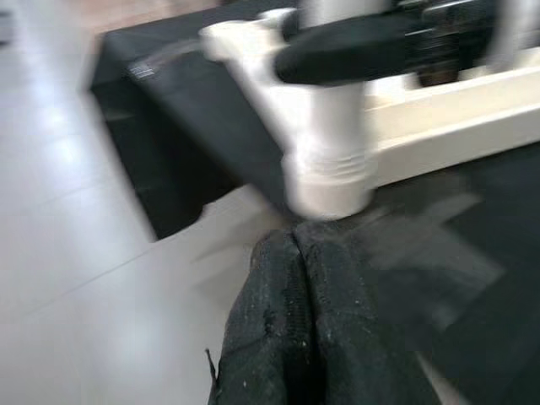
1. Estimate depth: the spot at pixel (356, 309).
Estimated at 0.062 m.
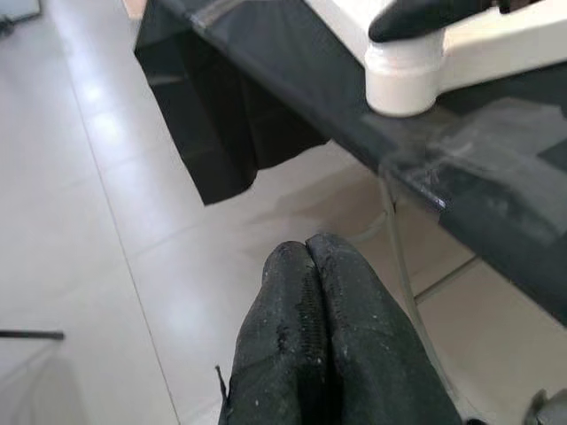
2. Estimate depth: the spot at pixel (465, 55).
Estimated at 0.235 m.
